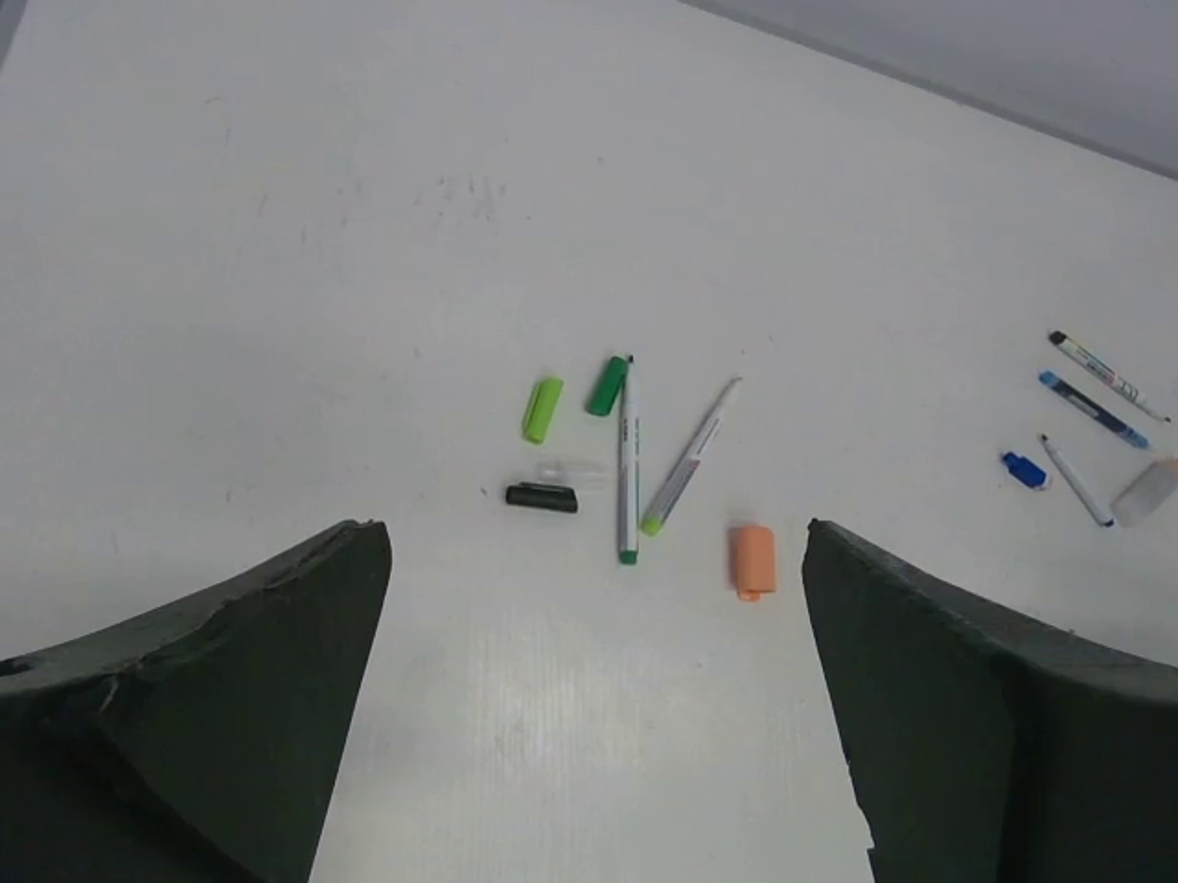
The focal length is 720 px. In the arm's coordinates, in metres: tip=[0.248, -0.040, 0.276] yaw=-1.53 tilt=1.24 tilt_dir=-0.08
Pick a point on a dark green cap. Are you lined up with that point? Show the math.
Dark green cap: at (599, 405)
Where the gripper would land, going straight down: (430, 635)
Gap right in the picture ≈ 0.090 m
Gap up in the picture ≈ 0.140 m
Picture right, in the arm's axes = (cos(yaw), sin(yaw)) = (cos(-1.53), sin(-1.53)) = (0.041, -0.999)
Picture up, in the arm's axes = (-sin(yaw), cos(yaw)) = (0.999, 0.041)
Move = gap right · picture right + gap up · picture up = 0.090 · (0.041, -0.999) + 0.140 · (0.999, 0.041) = (0.144, -0.084) m
New position = tip + move = (0.248, -0.040) + (0.144, -0.084) = (0.392, -0.124) m
Length of the move = √(0.144² + (-0.084)²) = 0.167 m
Lined up (within 0.02 m)? 0.167 ≥ 0.02, so no
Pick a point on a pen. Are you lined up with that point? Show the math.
Pen: at (672, 488)
Where the gripper would land, going straight down: (430, 635)
Gap right in the picture ≈ 0.140 m
Gap up in the picture ≈ 0.093 m
Picture right, in the arm's axes = (cos(yaw), sin(yaw)) = (cos(-1.53), sin(-1.53)) = (0.041, -0.999)
Picture up, in the arm's axes = (-sin(yaw), cos(yaw)) = (0.999, 0.041)
Move = gap right · picture right + gap up · picture up = 0.140 · (0.041, -0.999) + 0.093 · (0.999, 0.041) = (0.099, -0.136) m
New position = tip + move = (0.248, -0.040) + (0.099, -0.136) = (0.347, -0.176) m
Length of the move = √(0.099² + (-0.136)²) = 0.168 m
Lined up (within 0.02 m)? 0.168 ≥ 0.02, so no
